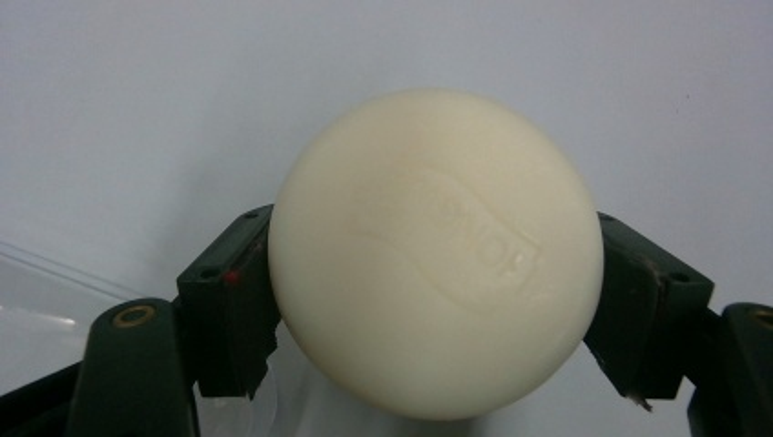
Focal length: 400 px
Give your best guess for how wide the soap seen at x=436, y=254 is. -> The soap seen at x=436, y=254 is roughly 6 cm across.
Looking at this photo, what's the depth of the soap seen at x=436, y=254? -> The soap seen at x=436, y=254 is at a depth of 7 cm.
